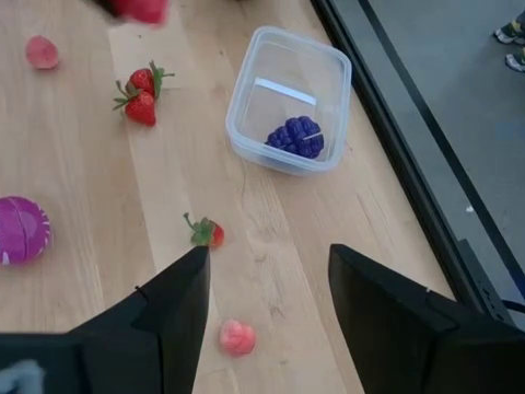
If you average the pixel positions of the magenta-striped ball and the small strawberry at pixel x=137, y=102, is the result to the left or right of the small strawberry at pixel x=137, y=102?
left
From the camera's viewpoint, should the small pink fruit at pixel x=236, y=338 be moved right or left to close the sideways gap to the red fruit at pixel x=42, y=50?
left
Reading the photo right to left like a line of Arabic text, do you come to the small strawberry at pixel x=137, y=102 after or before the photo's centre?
after
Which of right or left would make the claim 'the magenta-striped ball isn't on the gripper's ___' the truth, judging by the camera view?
right
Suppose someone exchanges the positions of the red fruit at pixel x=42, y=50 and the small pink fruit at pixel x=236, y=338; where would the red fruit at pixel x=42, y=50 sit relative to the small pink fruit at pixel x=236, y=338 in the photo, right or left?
right
